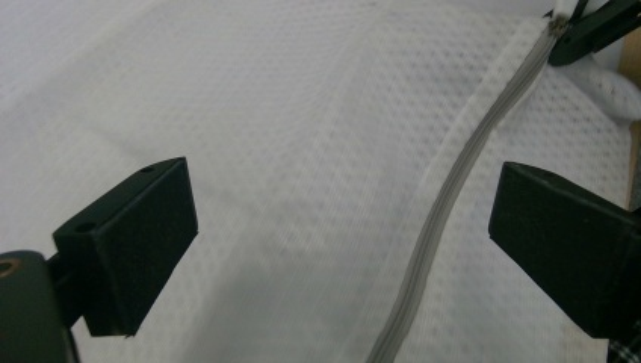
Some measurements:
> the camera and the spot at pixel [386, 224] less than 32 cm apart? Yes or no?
Yes
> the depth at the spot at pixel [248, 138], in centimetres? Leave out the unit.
18.5
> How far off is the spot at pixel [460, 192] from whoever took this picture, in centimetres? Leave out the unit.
17.5
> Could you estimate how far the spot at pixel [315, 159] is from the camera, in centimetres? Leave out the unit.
17.4
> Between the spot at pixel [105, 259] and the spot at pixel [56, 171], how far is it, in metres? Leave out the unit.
0.144
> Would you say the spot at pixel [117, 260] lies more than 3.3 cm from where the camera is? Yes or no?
Yes
